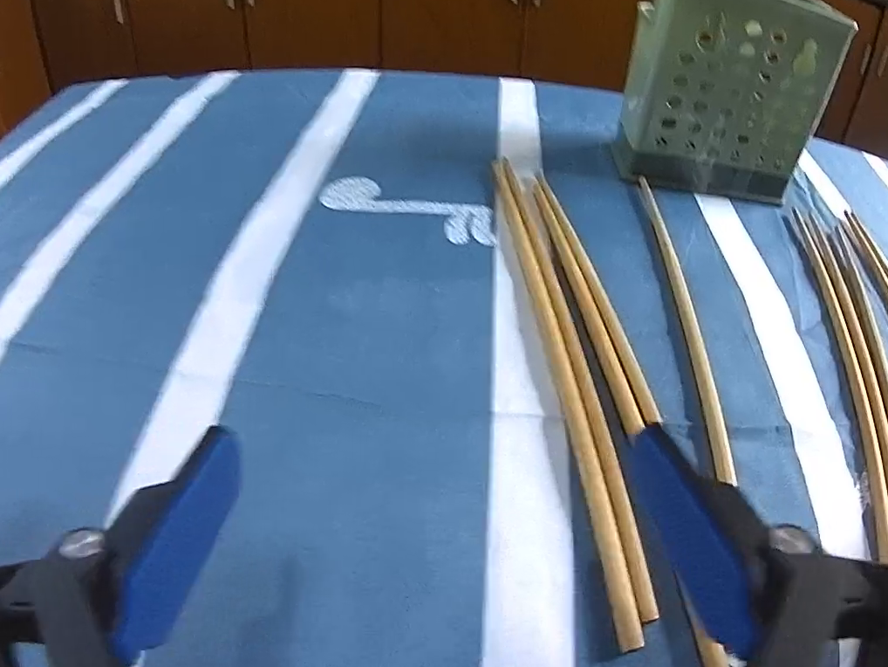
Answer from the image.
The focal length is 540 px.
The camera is 16.5 cm above the table.
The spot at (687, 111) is 5.4 cm above the table.
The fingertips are 5.0 cm off the table.
